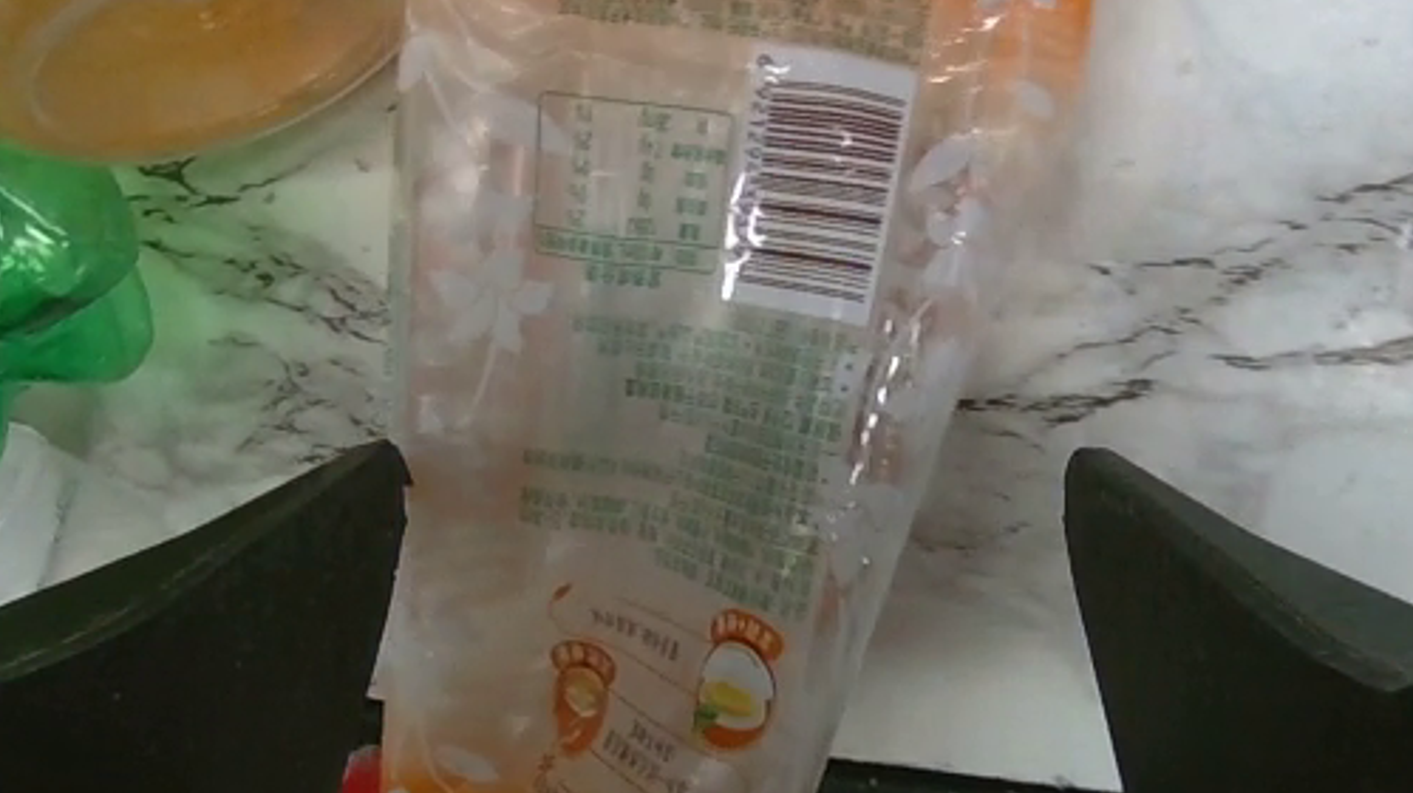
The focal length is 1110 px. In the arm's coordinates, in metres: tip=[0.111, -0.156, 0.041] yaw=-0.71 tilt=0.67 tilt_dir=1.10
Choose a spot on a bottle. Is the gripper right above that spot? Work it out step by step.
Bottle: at (1, 250)
Spot straight below the gripper: (732, 474)
Gap right in the image ≈ -0.101 m
Gap up in the image ≈ 0.029 m
Image right, in the arm's axes = (cos(yaw), sin(yaw)) = (cos(-0.71), sin(-0.71)) = (0.758, -0.652)
Image up, in the arm's axes = (-sin(yaw), cos(yaw)) = (0.652, 0.758)
Move = gap right · image right + gap up · image up = -0.101 · (0.758, -0.652) + 0.029 · (0.652, 0.758) = (-0.058, 0.088) m
Goal = tip + move = (0.111, -0.156) + (-0.058, 0.088) = (0.053, -0.068) m
Distance to move = √((-0.058)² + 0.088²) = 0.105 m
Lined up (within 0.02 m)? 0.105 ≥ 0.02, so no
